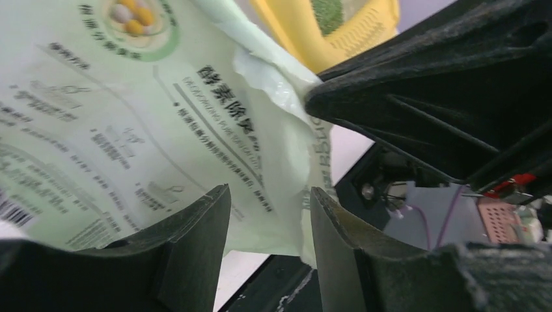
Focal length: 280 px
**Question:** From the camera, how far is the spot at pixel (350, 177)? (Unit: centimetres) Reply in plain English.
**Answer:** The camera is 49.6 cm from the spot at pixel (350, 177).

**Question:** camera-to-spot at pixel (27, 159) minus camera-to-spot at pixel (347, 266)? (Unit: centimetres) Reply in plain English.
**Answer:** By about 13.0 cm.

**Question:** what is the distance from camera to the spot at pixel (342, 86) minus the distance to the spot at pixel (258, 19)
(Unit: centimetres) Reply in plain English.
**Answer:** -22.7 cm.

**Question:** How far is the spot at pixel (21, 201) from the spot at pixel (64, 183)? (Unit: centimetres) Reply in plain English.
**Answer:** Estimated: 2.7 cm.

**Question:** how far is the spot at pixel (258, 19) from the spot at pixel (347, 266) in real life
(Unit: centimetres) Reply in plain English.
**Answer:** Close to 34.3 cm.

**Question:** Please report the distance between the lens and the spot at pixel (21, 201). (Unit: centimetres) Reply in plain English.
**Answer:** Roughly 19.3 cm.

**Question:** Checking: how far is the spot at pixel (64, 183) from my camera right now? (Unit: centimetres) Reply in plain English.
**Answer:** I'd say 21.0 cm.

